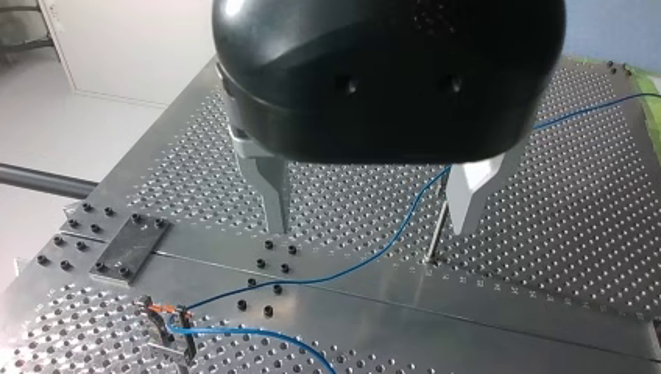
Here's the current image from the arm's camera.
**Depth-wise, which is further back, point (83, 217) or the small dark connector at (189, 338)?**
point (83, 217)

